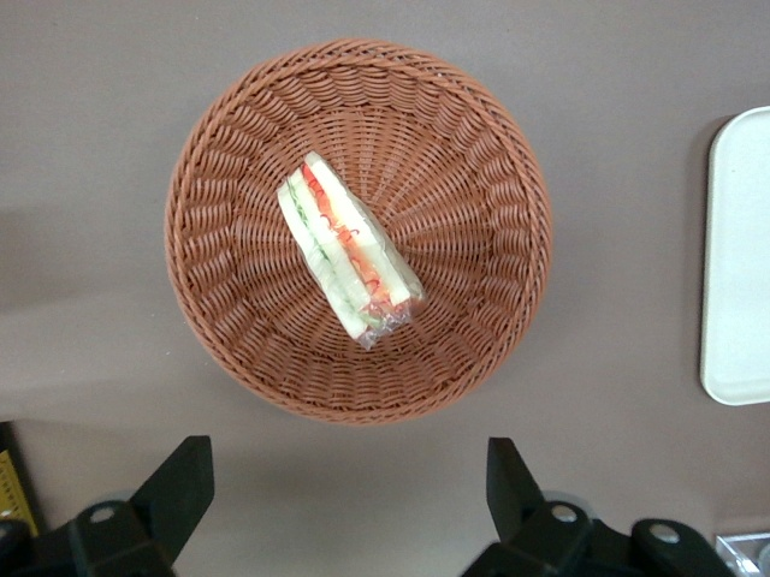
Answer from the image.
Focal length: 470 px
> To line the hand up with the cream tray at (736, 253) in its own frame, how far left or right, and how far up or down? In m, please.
right by 0.320m, up by 0.048m
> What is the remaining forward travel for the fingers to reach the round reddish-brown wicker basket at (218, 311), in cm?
21.9cm
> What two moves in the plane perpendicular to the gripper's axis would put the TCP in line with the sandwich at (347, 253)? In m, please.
left by 0.014m, up by 0.055m
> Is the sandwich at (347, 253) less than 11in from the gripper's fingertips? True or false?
true
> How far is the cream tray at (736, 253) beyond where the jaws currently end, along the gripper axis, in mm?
254mm
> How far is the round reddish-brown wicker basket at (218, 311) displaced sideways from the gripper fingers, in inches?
left by 4.9in
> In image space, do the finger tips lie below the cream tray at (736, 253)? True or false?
true
